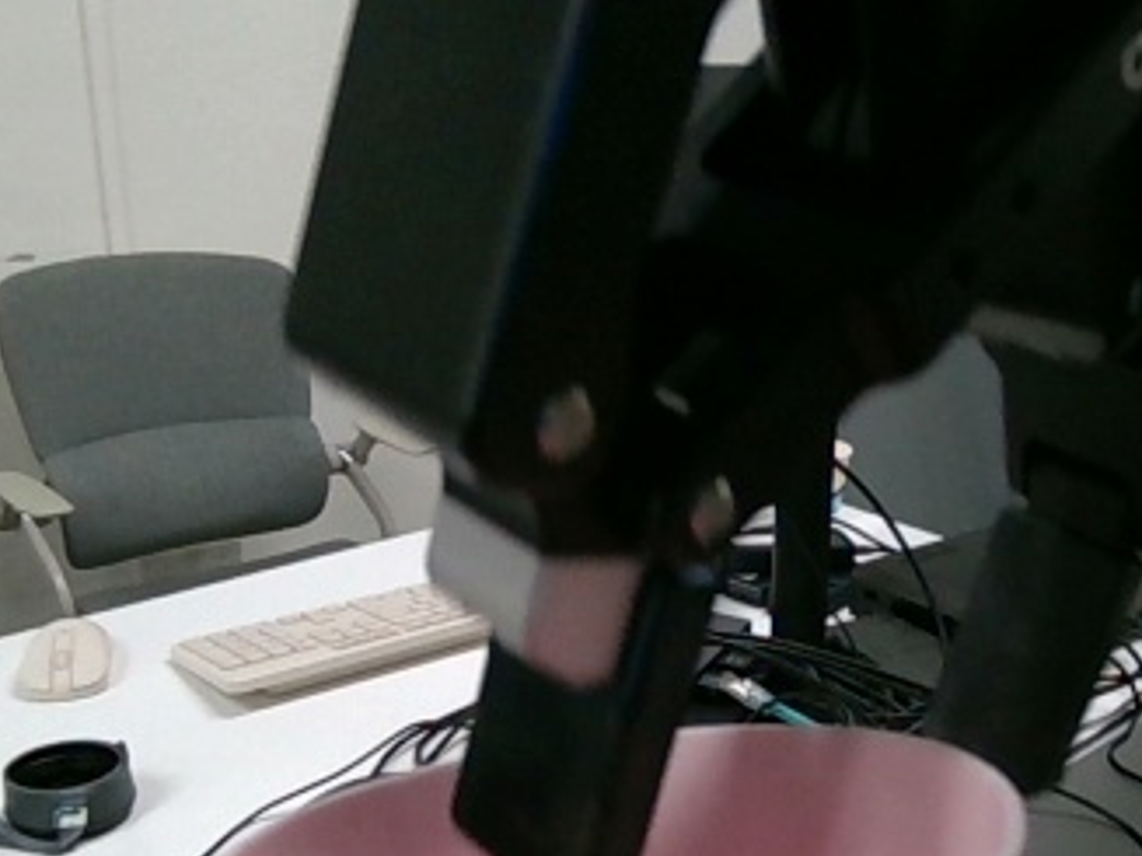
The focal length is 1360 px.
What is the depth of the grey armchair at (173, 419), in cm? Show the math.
Physical size ≈ 42.8 cm
Opposite edges: (133, 258), (204, 543)
Apparent size = √((204 - 133)² + (543 - 258)²) = 294 px
Distance from the camera = focal length × physical size / apparent size = 1360 × 42.8 / 294 = 198.0 cm
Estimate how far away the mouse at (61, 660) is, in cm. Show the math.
Physical size ≈ 6.5 cm
Opposite edges: (22, 660), (110, 660)
Apparent size = 110 - 22 = 88 px
Distance from the camera = focal length × physical size / apparent size = 1360 × 6.5 / 88 = 100.5 cm
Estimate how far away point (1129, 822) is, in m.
0.920
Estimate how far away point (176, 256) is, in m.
2.024
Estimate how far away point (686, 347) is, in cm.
12.9
